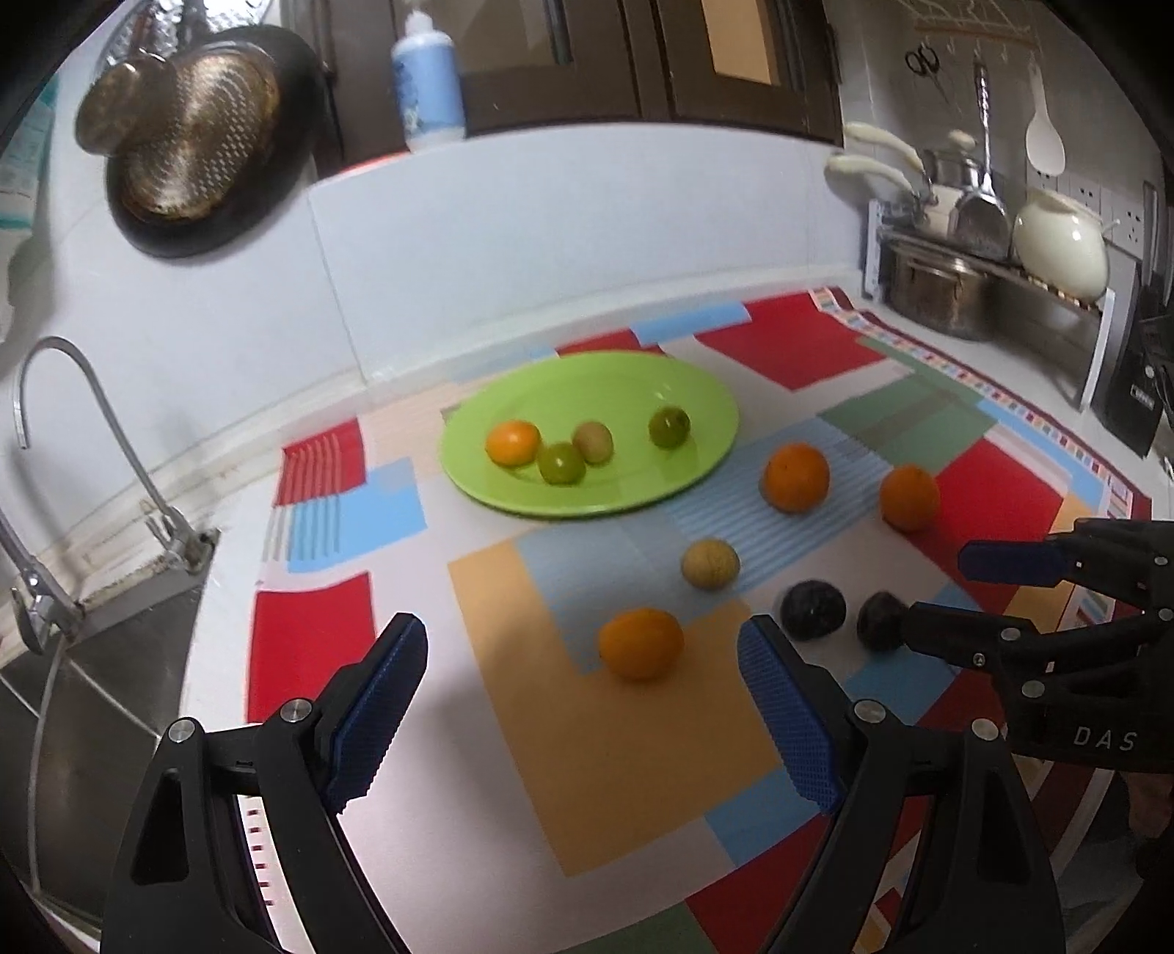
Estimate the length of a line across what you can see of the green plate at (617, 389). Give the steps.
Physical size ≈ 21.3 cm
Edge pixels: (441, 455), (738, 413)
Size in the image = sqrt((738 - 441)^2 + (455 - 413)^2) = 300 px
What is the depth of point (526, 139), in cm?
31.8
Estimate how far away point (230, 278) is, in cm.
27.6
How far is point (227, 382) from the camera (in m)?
0.327
